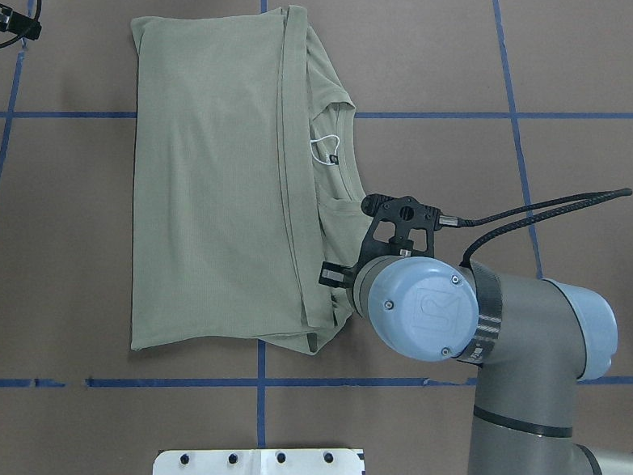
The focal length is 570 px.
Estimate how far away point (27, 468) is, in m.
0.71
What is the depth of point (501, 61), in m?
0.94
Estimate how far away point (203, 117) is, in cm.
88.4
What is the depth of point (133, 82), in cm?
91.7
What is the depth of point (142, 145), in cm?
86.5
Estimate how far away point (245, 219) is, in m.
0.83
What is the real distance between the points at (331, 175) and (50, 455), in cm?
53.3
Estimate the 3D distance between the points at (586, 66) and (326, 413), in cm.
69.5
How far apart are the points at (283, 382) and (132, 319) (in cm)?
22.3
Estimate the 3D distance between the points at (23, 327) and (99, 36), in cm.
47.6
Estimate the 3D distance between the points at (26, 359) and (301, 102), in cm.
54.2
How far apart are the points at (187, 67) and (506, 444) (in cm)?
68.7
